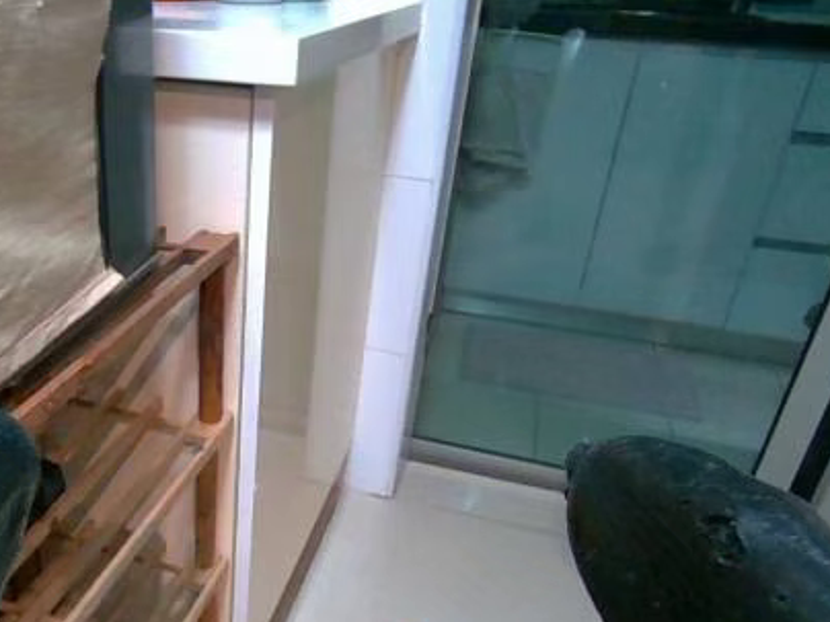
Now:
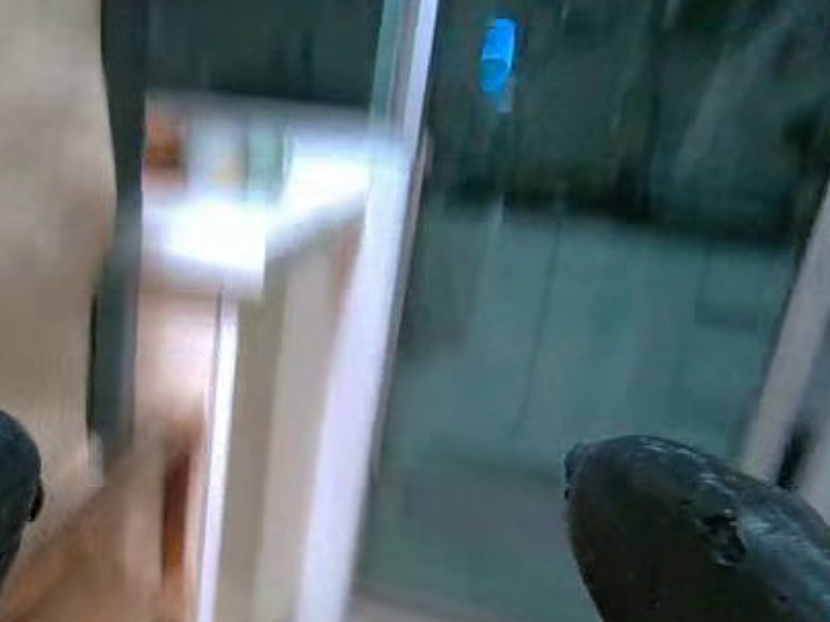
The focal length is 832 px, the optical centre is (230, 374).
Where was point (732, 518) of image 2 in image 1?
on the gripper
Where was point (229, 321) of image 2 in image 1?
[262, 132]
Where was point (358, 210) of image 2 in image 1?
[410, 23]
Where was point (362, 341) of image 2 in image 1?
[417, 174]
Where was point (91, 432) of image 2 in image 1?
[109, 241]
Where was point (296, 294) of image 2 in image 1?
[341, 112]
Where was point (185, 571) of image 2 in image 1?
[226, 405]
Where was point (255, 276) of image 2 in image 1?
[288, 78]
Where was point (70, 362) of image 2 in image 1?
[78, 157]
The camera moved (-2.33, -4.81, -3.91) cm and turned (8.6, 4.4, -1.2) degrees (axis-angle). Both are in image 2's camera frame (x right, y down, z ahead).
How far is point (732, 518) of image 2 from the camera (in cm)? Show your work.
Same point in image 1: it moves with the camera, so can't triangulate
Depth ~ 7.2 cm
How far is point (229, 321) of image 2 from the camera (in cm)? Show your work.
Same point in image 1: (262, 132)
Lens distortion: small
With the camera's turn undone = (262, 132) rotated by (-8.6, -4.4, 1.2) degrees = (202, 263)
Shift in y = 263 - 321 = -58 px
Pixels from centre = 263 - 374 = -111 px
Depth = (focal length * move down - pixels from centre * move ahead) / shift = (832 * (-4.81) - (-111) * (-3.91)) / (-58) = (-4001.92 - 434.01) / (-58) = -4435.93 / (-58) = 76.5 cm
